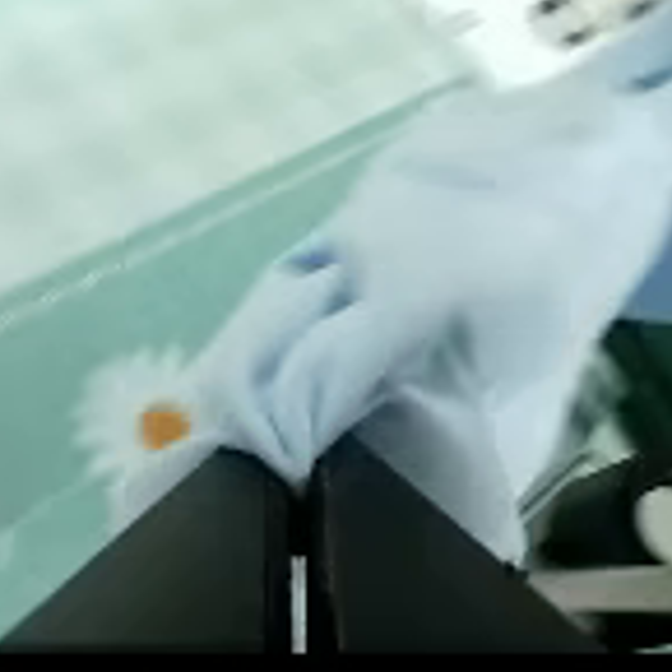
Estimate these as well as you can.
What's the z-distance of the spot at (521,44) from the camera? 106.7 centimeters
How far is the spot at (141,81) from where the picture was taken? 81.7 centimeters
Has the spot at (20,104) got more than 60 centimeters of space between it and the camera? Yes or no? Yes
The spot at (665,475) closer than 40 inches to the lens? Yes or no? Yes
